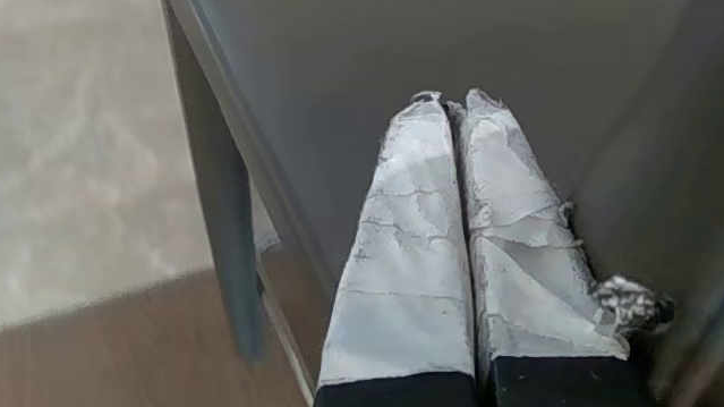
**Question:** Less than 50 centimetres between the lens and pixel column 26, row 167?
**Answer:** no

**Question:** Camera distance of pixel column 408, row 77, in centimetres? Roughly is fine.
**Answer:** 30 centimetres

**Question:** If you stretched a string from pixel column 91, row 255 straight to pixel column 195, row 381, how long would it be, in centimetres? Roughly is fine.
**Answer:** 22 centimetres

